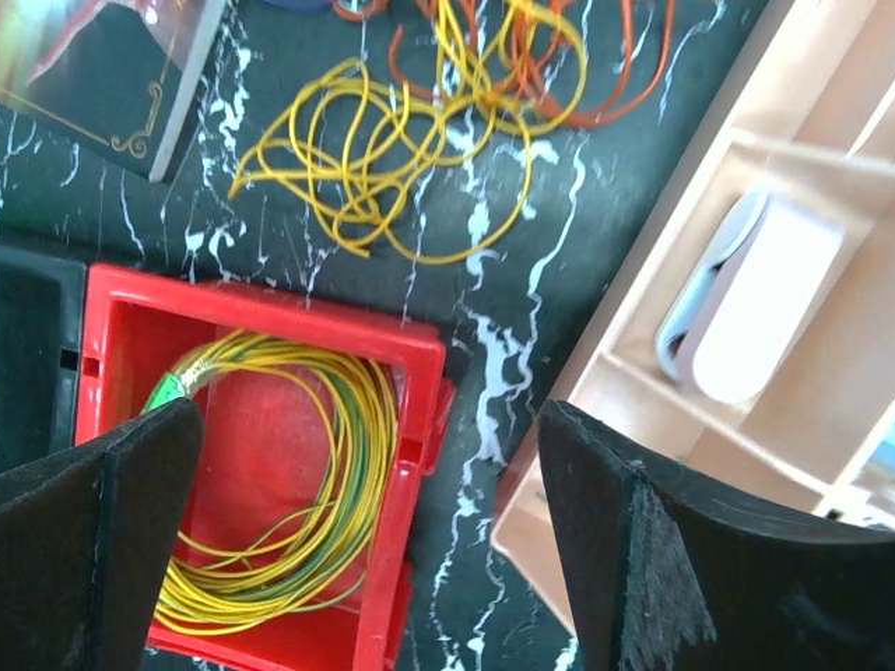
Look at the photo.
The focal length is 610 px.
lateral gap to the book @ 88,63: left by 4.8in
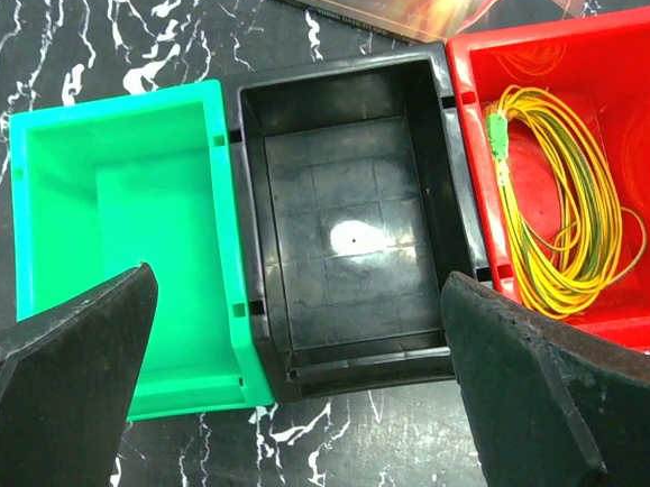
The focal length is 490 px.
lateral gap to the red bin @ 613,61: right by 7.1in
